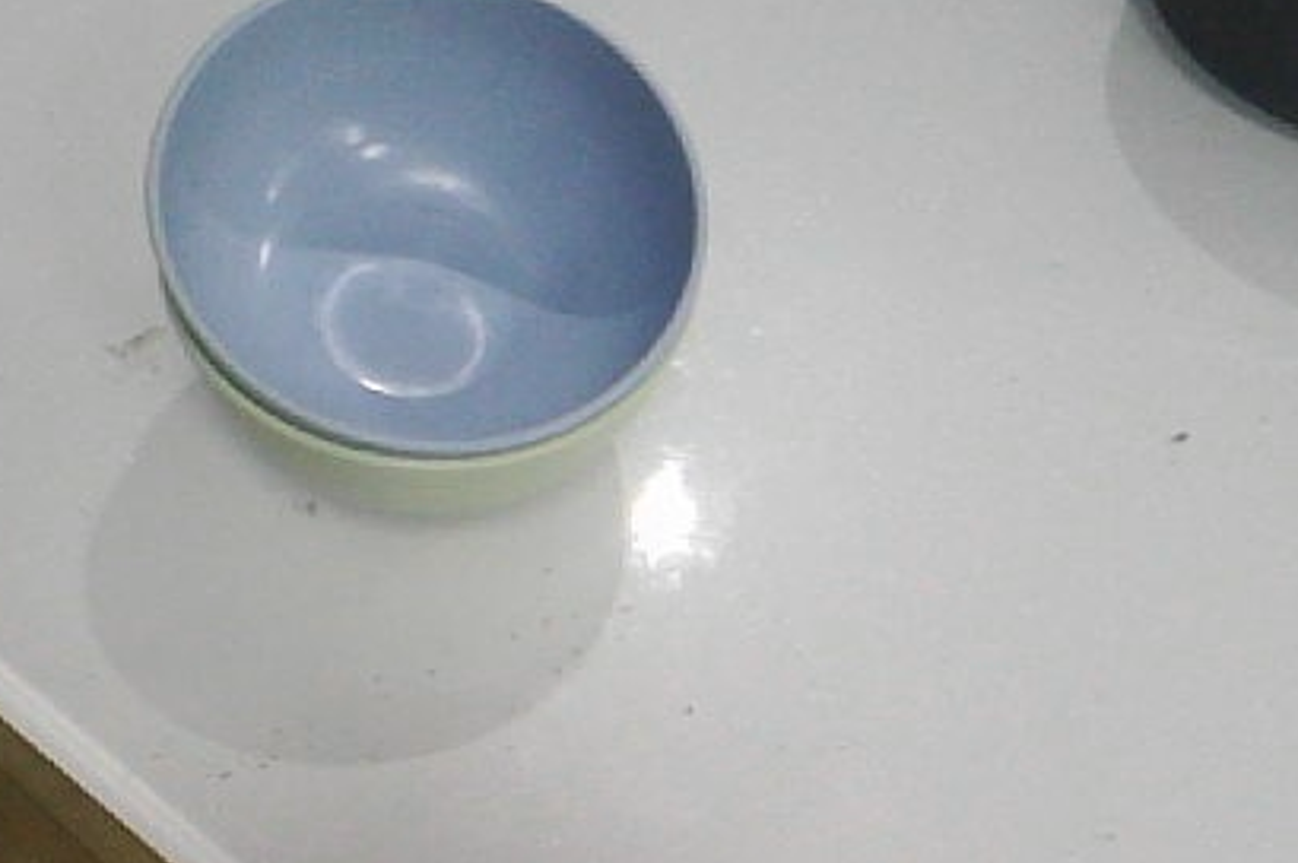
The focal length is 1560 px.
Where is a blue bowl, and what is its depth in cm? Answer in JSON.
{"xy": [430, 191], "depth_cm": 43.2}
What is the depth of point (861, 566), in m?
0.415
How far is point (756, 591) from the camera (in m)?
0.410
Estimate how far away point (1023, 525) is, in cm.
42.4
